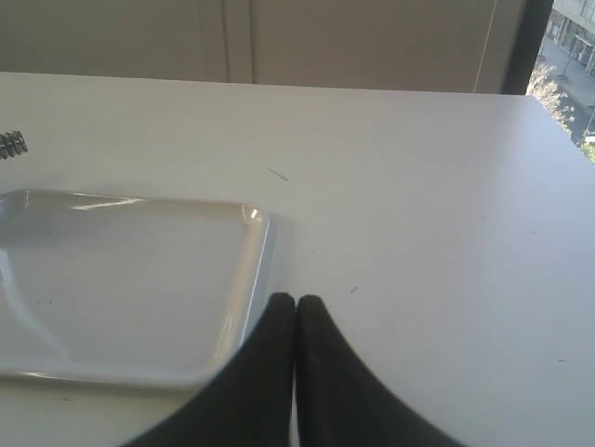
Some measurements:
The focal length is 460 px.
1. What's the distance from my viewpoint to the surface at x=524, y=373?
29.0 cm
2. What's the distance from my viewpoint to the surface at x=486, y=54?
93.8 cm
3. What's the distance from my viewpoint to the surface at x=537, y=280?
35.8 cm
4. What's the distance from my viewpoint to the surface at x=185, y=141?
56.0 cm
5. What's the distance from my viewpoint to the surface at x=348, y=24?
88.6 cm
6. What's the distance from my viewpoint to the surface at x=376, y=105?
64.6 cm
